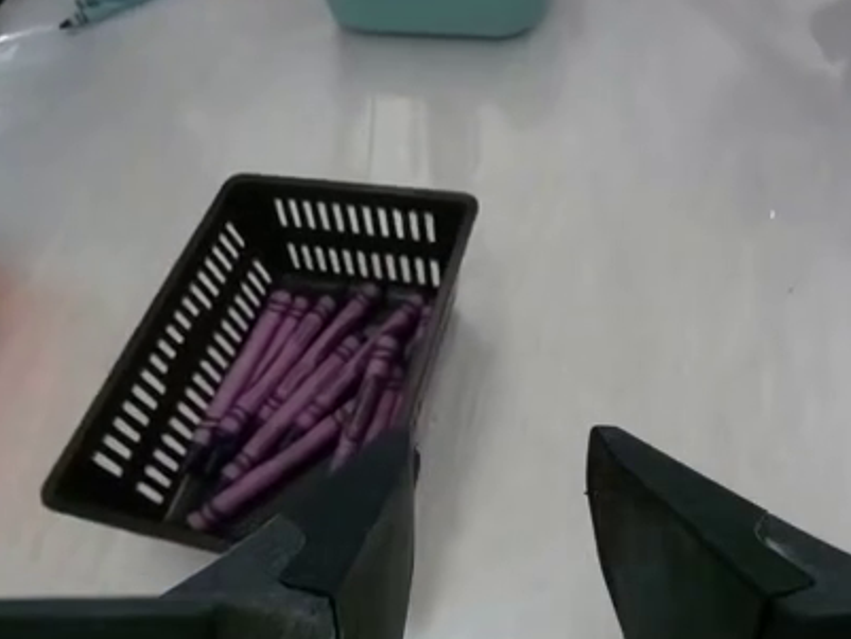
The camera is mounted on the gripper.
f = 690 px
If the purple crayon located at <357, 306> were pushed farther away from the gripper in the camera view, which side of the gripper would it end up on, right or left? Left.
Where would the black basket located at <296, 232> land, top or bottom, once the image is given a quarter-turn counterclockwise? Bottom.
